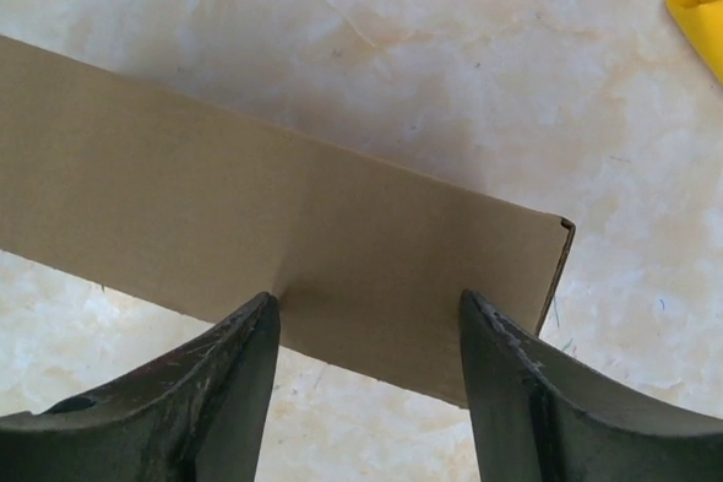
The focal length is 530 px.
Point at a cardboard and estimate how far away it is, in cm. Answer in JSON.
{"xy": [174, 200], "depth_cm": 15.3}
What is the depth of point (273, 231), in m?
0.152
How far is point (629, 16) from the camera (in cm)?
31.8
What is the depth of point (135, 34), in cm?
33.5
